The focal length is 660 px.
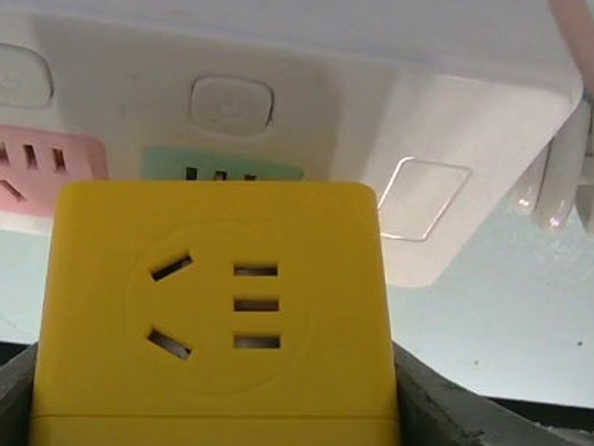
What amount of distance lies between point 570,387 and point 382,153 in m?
0.230

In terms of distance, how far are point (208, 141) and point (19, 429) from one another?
0.215 ft

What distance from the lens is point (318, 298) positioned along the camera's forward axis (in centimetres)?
10.8

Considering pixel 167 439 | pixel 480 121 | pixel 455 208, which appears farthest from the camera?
pixel 455 208

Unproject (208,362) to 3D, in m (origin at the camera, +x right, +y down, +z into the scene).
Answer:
(-0.014, 0.022, 0.101)

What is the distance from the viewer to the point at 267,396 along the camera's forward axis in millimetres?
100

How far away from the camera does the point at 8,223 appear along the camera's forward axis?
161mm

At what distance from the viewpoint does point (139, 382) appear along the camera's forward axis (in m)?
0.098

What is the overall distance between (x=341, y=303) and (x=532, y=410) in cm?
27.2

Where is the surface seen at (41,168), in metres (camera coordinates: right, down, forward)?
(-0.057, -0.012, 0.142)

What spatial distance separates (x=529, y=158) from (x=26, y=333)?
0.252m

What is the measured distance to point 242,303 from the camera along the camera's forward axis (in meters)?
0.107

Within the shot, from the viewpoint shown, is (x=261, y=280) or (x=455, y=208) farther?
(x=455, y=208)

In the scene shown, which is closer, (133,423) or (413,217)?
(133,423)

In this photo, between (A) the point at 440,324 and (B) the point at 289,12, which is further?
(A) the point at 440,324

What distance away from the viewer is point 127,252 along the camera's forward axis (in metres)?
0.108

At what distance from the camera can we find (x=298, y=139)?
131mm

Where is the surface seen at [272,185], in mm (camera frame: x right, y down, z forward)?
(-5, -6, 116)

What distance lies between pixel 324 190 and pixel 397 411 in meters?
0.039

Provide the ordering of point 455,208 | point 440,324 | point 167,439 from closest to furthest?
point 167,439
point 455,208
point 440,324

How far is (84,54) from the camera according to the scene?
4.49 inches

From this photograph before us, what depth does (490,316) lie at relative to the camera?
0.848ft
